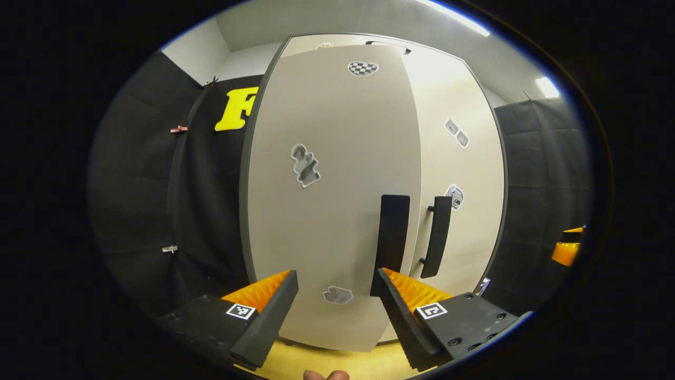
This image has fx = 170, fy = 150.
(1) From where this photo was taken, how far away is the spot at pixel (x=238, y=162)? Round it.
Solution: Roughly 0.72 m.
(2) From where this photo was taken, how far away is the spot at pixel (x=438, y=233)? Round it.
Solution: Roughly 0.18 m.
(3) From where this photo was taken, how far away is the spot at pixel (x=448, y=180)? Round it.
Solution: Roughly 0.23 m.
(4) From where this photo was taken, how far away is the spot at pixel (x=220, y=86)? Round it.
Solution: Roughly 0.68 m.
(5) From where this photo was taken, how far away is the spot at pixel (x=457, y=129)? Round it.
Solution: Roughly 0.23 m.
